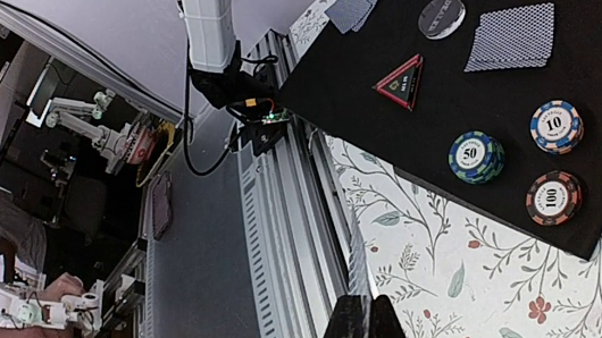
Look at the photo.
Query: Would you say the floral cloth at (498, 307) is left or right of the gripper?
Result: right
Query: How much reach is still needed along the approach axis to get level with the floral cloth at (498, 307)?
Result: about 103 millimeters
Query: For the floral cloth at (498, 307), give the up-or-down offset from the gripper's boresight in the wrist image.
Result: down 152 millimeters
